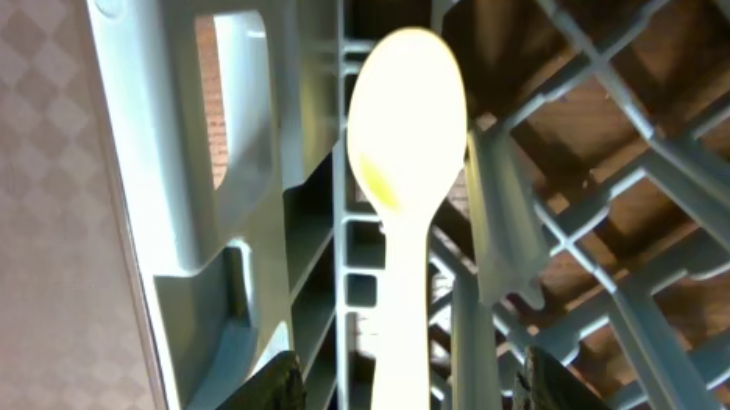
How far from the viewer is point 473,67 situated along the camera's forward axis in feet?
0.50

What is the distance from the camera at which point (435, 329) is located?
0.624 feet

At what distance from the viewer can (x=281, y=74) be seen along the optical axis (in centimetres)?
10.8

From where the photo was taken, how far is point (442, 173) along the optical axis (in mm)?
142

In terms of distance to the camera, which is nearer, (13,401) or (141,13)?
(141,13)

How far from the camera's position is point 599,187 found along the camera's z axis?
0.485ft

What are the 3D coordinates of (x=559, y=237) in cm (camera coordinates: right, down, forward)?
(5.7, 1.0, 14.5)

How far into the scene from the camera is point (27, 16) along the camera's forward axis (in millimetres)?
170

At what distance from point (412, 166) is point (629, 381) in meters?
0.13

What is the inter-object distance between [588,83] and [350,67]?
0.235ft

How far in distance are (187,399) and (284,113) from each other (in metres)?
0.06

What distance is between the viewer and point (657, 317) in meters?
0.15

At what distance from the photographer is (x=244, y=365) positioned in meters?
0.10

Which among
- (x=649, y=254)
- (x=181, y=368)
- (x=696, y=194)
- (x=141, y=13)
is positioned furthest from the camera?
(x=649, y=254)

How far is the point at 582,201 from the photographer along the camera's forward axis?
5.89 inches

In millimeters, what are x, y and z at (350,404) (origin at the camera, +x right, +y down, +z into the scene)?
(-6, 79, 200)

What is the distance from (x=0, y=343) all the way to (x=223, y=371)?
18.9 centimetres

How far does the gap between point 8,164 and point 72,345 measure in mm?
82

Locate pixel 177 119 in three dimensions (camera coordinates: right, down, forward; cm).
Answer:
(-2.6, -1.2, 7.2)

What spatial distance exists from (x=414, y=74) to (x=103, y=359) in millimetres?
187

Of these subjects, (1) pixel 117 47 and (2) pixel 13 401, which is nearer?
(1) pixel 117 47

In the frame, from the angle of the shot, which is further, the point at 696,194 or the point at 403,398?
the point at 403,398

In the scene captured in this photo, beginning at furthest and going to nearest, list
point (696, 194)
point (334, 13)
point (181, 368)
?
point (334, 13) → point (696, 194) → point (181, 368)
